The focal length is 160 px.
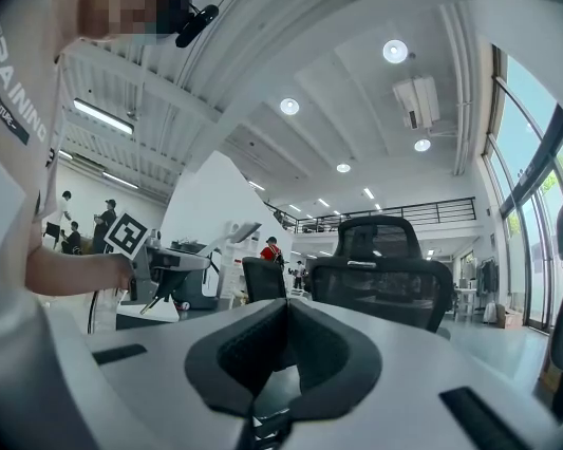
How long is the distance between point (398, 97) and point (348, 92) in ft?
4.972

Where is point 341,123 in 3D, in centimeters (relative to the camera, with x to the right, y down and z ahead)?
(205.5, -352.3, 467.2)

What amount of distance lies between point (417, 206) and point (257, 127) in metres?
6.476

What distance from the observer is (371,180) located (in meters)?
5.817

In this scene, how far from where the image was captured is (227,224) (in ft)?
13.073

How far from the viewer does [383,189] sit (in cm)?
549.2

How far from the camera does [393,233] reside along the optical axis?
0.444 m

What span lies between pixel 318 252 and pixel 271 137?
5300 mm

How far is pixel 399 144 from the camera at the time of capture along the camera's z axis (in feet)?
14.658

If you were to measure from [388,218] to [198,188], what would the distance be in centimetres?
377.1

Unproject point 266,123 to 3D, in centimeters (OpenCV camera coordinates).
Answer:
(-57.5, -374.8, 522.0)

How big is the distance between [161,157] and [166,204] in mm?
2589

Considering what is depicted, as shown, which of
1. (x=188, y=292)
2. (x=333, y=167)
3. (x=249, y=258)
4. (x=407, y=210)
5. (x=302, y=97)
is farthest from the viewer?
(x=333, y=167)

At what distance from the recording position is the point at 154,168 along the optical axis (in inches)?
128.14

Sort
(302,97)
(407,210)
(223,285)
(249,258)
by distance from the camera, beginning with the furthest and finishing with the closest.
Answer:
1. (407,210)
2. (302,97)
3. (223,285)
4. (249,258)

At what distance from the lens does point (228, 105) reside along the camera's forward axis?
5.058ft

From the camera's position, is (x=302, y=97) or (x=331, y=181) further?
(x=331, y=181)

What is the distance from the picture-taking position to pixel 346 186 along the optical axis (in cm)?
660.9

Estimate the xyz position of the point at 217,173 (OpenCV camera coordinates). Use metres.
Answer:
(-1.710, -1.342, 3.933)

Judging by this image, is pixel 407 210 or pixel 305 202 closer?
pixel 407 210

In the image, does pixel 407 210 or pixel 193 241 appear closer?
pixel 193 241

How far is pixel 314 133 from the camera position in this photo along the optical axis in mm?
5408

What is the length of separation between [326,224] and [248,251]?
3989 mm
